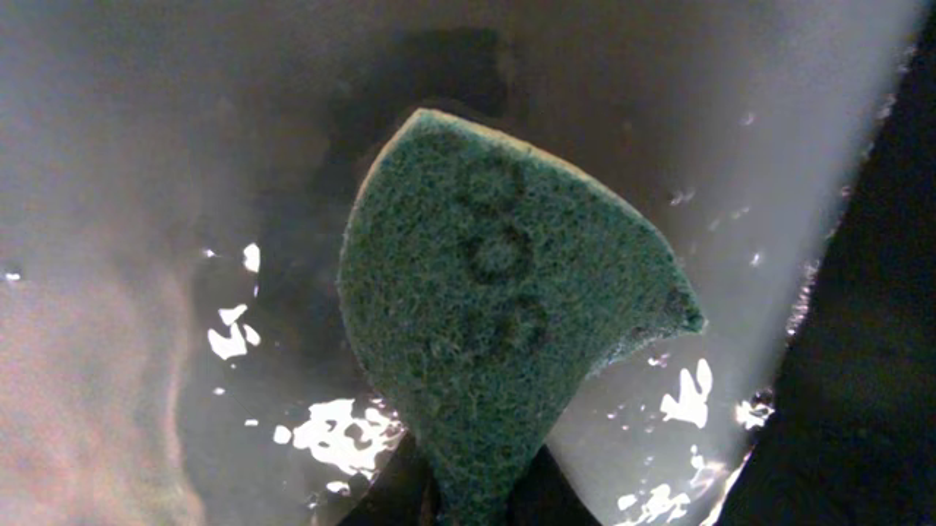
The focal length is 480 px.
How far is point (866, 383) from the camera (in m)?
0.08
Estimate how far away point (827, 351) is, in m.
0.09
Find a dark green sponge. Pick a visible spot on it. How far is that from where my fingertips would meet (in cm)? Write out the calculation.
Where the fingertips would meet: at (466, 432), depth ≈ 9.5 cm
Dark green sponge: at (512, 279), depth ≈ 6.8 cm
Ahead = object depth - fingertip depth = 6.8 - 9.5 = -2.7 cm
Right of the fingertips ≈ 0.7 cm
Down from the fingertips ≈ -3.1 cm
Total distance = √(ahead² + right² + down²) = √((-2.7)² + 0.7² + (-3.1)²) = 4.2 cm
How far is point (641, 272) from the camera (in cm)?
7.5
